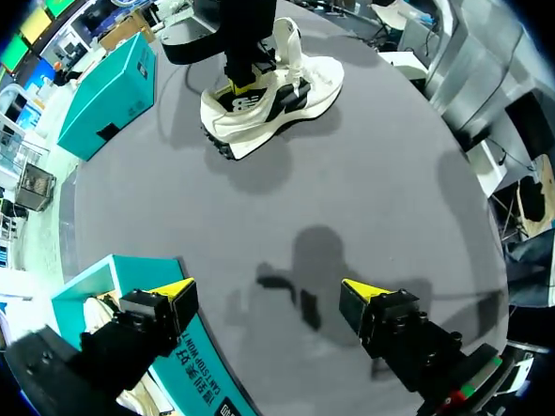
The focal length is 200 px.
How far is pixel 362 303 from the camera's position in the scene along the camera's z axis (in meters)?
0.08

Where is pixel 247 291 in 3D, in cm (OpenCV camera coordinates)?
(-4.4, 12.2, 27.0)

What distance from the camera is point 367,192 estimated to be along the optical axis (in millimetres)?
288

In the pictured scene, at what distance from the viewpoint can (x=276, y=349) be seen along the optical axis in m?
0.24

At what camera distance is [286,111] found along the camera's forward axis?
0.29 m

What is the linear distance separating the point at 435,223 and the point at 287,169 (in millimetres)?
273

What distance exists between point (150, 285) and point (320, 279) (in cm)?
23.0

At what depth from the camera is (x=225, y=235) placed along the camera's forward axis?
0.963 ft

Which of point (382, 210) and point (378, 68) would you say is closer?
point (382, 210)

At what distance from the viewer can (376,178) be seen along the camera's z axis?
11.47 inches

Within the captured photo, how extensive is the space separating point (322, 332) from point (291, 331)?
46mm

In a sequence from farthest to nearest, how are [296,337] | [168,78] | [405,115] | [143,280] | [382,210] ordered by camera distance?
[168,78] → [405,115] → [382,210] → [296,337] → [143,280]

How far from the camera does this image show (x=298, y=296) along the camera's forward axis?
0.859 ft

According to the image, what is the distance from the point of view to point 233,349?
248 millimetres

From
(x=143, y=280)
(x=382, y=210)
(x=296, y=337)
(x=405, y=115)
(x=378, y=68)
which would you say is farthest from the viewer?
(x=378, y=68)

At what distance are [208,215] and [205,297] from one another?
5.13 inches

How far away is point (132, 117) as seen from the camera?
38.1cm

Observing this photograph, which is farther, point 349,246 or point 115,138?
point 115,138

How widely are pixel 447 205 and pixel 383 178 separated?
14.6cm

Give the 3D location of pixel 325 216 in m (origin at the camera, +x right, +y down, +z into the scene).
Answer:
(0.070, 0.012, 0.286)

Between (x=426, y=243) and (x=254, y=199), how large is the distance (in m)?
0.29

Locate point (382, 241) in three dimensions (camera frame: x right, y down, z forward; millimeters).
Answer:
(159, 50, 267)

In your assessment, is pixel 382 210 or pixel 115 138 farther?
pixel 115 138
